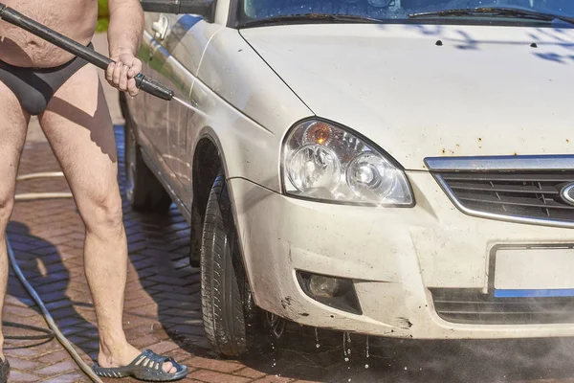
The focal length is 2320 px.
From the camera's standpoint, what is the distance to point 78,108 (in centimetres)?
844

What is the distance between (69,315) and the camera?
10609 millimetres

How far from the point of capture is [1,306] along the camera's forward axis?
8.37m

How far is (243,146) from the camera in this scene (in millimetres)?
8156

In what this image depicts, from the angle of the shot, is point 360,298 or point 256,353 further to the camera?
point 256,353

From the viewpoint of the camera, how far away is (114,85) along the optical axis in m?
7.80

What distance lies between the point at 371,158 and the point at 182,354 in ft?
6.71

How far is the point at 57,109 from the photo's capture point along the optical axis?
330 inches

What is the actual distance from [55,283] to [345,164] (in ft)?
14.1

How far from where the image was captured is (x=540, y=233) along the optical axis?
749cm

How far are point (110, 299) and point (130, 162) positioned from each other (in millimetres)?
5976

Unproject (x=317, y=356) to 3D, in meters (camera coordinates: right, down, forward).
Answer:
(0.12, 0.66, 9.25)

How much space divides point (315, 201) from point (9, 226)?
686cm

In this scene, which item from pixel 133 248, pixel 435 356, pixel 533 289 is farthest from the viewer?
pixel 133 248

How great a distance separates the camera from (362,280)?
7547mm

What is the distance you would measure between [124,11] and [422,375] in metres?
1.79

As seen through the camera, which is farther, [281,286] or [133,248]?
[133,248]

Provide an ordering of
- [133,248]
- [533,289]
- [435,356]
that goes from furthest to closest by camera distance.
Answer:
[133,248] > [435,356] > [533,289]

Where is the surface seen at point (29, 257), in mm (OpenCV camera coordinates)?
(-1414, 359, 12727)

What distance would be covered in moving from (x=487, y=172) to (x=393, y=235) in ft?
1.33

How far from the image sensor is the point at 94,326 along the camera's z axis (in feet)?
33.7

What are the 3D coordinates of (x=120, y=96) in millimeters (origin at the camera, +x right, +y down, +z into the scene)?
(-1058, -603, 14703)

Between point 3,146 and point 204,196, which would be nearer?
point 3,146
